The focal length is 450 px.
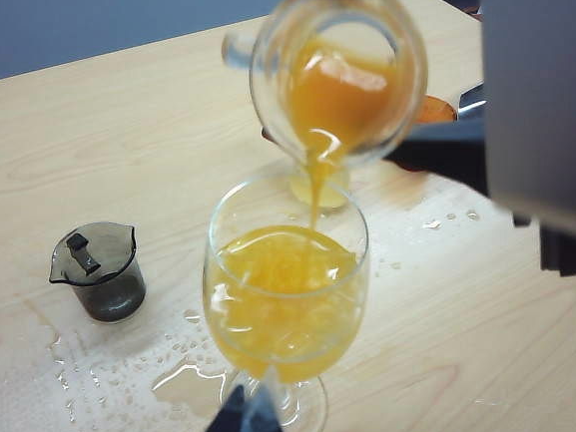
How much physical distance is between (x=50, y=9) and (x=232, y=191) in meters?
1.376

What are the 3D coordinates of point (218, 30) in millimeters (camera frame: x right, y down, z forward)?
(-106, -281, 694)

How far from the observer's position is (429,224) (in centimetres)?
45.2

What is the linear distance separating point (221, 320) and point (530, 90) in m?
0.154

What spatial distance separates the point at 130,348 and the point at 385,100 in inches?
11.34

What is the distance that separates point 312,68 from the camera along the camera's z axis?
0.164 m

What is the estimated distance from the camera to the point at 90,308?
14.03 inches

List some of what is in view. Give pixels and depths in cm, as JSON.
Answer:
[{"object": "cup", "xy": [337, 77], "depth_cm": 16.3}, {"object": "goblet", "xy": [287, 301], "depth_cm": 18.7}]

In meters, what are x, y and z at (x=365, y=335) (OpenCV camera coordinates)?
(0.064, 0.098, 0.368)

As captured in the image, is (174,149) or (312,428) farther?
(174,149)

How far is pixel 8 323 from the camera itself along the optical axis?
364 millimetres

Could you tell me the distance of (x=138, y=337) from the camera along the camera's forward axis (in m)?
0.361

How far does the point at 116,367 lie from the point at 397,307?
0.231 metres

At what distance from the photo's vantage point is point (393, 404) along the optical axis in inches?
13.11

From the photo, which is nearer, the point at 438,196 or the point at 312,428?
the point at 312,428

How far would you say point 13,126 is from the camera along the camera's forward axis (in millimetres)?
527

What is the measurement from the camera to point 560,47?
7.2 cm

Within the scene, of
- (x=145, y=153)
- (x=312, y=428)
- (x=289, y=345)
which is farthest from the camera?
(x=145, y=153)
